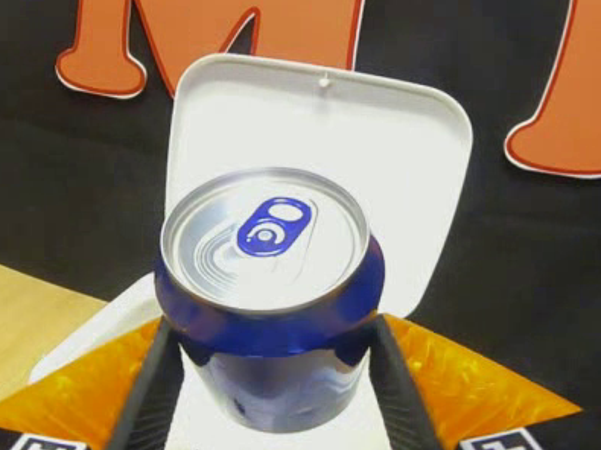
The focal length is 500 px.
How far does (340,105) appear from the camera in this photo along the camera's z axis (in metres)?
0.255

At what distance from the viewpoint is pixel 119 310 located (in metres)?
0.286

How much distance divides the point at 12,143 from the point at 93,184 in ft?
0.408

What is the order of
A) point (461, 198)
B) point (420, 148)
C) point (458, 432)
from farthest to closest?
point (461, 198) → point (420, 148) → point (458, 432)

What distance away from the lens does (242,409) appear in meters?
0.149

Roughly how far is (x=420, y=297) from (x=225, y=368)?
0.641 ft

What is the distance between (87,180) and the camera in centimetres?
53.1

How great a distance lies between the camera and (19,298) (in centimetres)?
61.6

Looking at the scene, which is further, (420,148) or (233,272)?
(420,148)

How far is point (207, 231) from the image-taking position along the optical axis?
11.7cm

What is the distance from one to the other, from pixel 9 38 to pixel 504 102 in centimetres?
52.0

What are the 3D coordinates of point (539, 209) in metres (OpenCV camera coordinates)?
(0.249, -0.007, 0.473)

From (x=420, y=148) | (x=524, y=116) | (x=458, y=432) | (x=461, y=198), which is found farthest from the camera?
(x=461, y=198)

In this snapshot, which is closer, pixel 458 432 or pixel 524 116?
pixel 458 432

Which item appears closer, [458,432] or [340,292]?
[458,432]

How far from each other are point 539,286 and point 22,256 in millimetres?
692

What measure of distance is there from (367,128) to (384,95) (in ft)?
0.074

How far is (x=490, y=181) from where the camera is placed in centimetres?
46.0

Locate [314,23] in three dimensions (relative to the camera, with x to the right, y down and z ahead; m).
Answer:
(0.014, -0.191, 0.382)

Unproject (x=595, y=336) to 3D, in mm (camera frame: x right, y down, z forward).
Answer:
(397, 197, 570)

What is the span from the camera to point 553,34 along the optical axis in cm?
36.6

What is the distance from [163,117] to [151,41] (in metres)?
0.089

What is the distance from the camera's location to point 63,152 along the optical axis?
0.514 m
